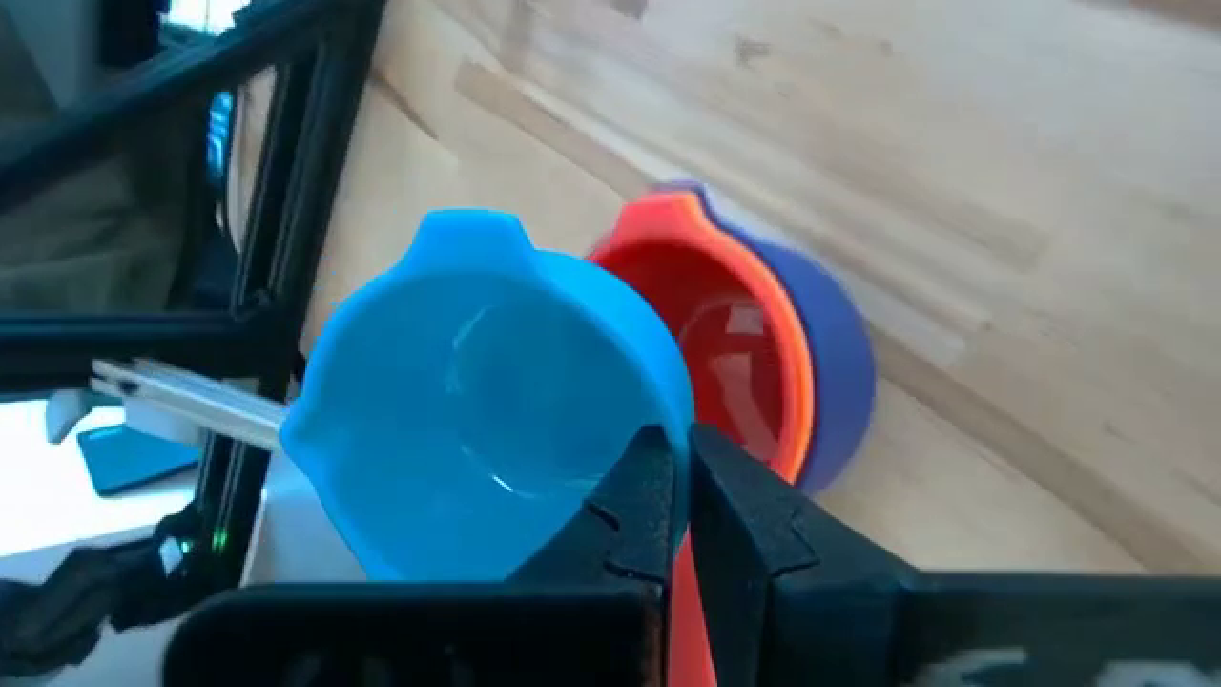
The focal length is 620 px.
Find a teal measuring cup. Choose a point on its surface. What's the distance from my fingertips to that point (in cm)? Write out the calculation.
Where the fingertips would meet: pixel (682, 451), depth: about 10.9 cm
Teal measuring cup: pixel (493, 371), depth: about 13.3 cm
Forward = object depth - fingertip depth = 13.3 - 10.9 = 2.4 cm
Right of the fingertips: about -3.8 cm
Down from the fingertips: about -1.3 cm
Total distance = sqrt(forward^2 + right^2 + down^2) = sqrt(2.4^2 + (-3.8)^2 + (-1.3)^2) = 4.7 cm
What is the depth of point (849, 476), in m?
0.181
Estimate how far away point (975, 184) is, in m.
0.157
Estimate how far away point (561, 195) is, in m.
0.252
